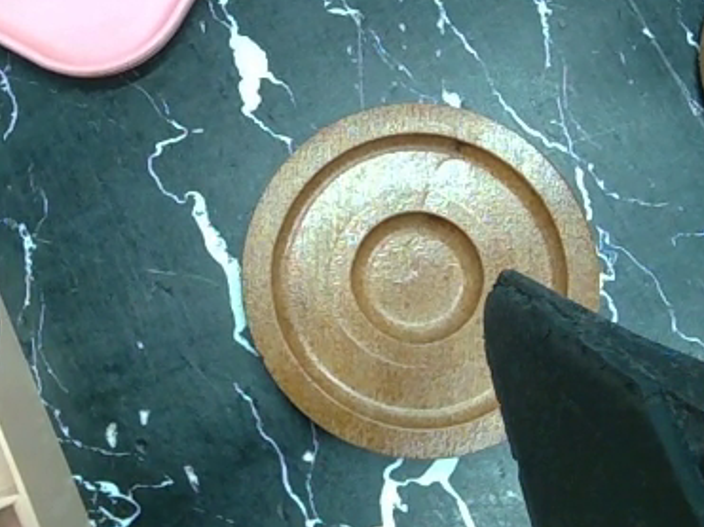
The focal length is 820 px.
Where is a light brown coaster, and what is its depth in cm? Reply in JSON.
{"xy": [414, 203], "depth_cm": 25.9}
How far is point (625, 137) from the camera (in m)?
0.266
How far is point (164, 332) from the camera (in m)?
0.265
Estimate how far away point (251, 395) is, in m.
0.259
